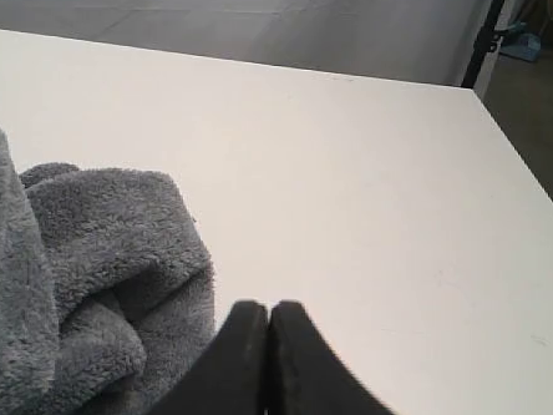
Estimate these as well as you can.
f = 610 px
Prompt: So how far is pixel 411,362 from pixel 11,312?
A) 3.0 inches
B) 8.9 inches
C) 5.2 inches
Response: B) 8.9 inches

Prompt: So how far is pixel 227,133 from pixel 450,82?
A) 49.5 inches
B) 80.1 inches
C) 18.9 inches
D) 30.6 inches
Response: D) 30.6 inches

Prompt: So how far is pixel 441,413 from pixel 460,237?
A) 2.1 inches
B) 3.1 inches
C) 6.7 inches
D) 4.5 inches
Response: C) 6.7 inches

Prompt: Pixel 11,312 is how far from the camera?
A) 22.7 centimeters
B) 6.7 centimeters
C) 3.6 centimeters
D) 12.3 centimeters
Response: A) 22.7 centimeters

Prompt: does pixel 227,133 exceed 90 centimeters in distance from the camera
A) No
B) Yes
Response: A) No

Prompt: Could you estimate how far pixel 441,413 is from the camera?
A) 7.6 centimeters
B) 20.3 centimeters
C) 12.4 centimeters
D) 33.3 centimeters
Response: D) 33.3 centimeters

